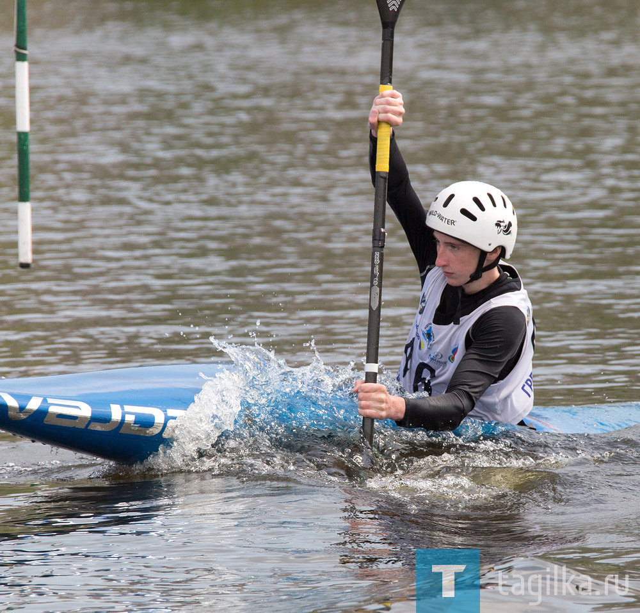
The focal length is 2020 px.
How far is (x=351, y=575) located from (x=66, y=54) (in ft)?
199

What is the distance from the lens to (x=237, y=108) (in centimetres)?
4900

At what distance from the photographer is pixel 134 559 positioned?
32.7 ft

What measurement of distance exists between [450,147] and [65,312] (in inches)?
720

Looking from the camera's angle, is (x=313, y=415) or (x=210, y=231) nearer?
(x=313, y=415)

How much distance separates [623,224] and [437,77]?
29.8 metres

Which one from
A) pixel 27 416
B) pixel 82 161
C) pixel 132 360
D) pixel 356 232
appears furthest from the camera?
pixel 82 161

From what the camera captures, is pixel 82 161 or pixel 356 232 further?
pixel 82 161

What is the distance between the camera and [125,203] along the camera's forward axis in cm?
3192

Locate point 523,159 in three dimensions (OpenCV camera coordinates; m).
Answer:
(3.69, -2.67, 36.69)

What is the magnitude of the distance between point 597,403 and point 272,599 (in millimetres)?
7466

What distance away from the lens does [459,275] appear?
1205 centimetres

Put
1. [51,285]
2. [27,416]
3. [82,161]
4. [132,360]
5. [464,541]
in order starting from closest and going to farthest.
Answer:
1. [464,541]
2. [27,416]
3. [132,360]
4. [51,285]
5. [82,161]

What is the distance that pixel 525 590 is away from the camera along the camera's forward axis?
901cm

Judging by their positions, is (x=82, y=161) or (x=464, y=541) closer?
(x=464, y=541)

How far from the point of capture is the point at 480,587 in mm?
9102

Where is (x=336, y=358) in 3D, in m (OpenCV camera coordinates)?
(0.14, 0.46, 17.94)

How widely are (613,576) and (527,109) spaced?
125 feet

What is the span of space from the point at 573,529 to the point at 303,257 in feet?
49.7

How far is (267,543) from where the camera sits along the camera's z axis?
10.3 metres

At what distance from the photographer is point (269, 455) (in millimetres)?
12875

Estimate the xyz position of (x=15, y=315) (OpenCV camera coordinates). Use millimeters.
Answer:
(-3173, 93, 21078)

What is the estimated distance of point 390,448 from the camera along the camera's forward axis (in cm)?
1272
